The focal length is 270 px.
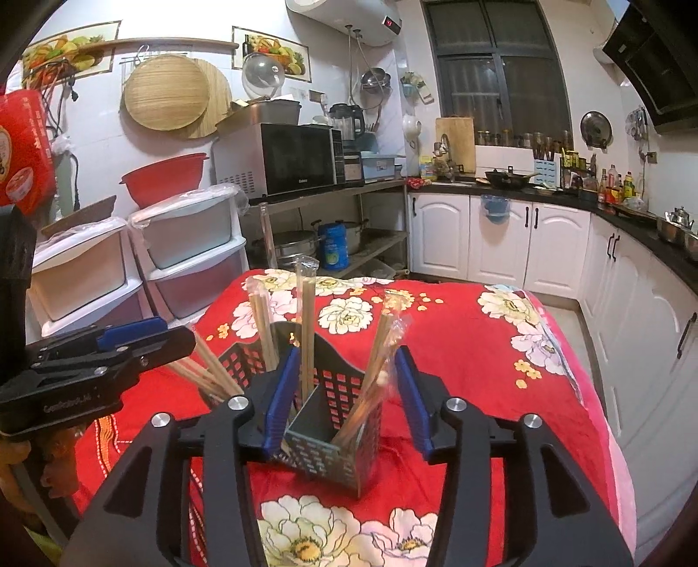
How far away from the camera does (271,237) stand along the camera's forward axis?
0.824 m

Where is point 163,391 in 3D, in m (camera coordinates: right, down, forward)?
(-0.313, 0.179, 0.354)

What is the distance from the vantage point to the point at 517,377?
0.319 meters

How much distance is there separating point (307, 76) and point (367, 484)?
181.2 cm

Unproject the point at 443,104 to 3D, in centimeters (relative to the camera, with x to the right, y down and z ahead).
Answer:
(80.9, -153.3, 176.0)

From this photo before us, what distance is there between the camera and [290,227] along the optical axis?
1399mm

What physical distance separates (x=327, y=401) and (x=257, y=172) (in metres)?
0.787

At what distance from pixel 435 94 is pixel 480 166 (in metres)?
0.721

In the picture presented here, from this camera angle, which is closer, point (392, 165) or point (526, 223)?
point (526, 223)

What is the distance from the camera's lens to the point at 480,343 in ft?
1.327

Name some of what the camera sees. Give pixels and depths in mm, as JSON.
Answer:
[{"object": "microwave", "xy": [296, 157], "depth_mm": 889}, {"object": "cloth", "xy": [480, 349], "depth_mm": 392}]

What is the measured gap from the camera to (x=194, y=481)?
218mm

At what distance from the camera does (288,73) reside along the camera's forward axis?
3.686 feet

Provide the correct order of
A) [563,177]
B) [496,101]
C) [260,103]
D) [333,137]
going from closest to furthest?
[260,103] → [333,137] → [563,177] → [496,101]

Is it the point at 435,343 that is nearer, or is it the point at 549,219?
the point at 435,343

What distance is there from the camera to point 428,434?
0.220 feet

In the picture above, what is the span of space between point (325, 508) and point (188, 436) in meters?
0.227

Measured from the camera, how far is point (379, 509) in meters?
0.196
